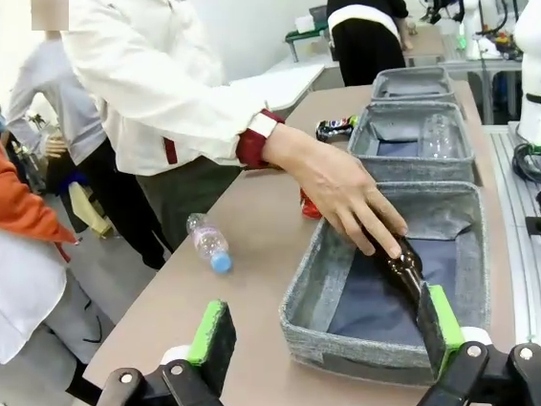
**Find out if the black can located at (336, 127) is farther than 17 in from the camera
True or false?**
True

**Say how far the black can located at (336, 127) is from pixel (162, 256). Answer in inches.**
48.9

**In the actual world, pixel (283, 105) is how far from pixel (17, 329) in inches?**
45.6

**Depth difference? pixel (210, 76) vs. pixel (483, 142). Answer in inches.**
5.0

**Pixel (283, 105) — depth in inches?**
51.2

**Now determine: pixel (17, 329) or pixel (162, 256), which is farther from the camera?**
pixel (162, 256)

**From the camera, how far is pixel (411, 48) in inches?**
73.7

